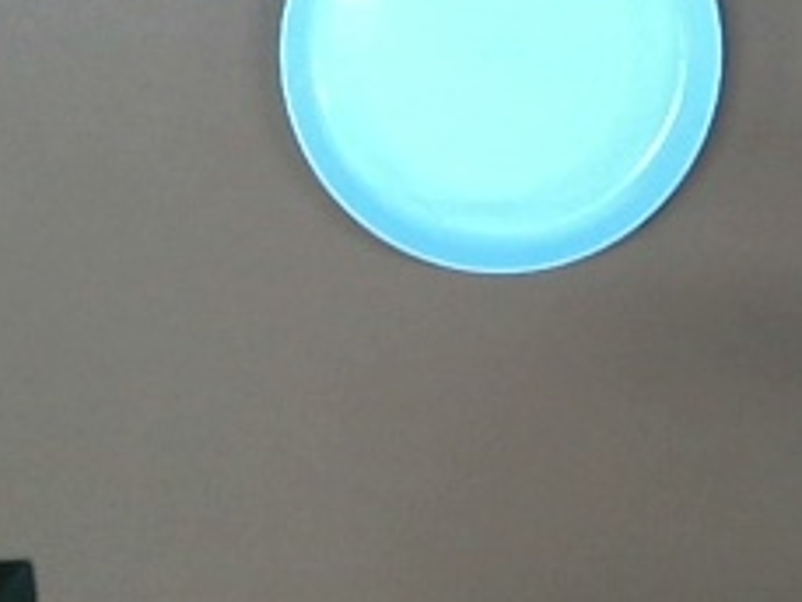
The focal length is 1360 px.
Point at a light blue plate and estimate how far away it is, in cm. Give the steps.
Pixel: (499, 47)
Opposite edges: (281, 52), (719, 52)
Span in pixels = 719 - 281 = 438 px
Real span: about 18.5 cm
Depth = focal length * real span / span in pixels = 1360 * 18.5 / 438 = 57.4 cm
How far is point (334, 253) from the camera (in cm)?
59.7
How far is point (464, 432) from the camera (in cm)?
60.4
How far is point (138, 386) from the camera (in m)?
0.603
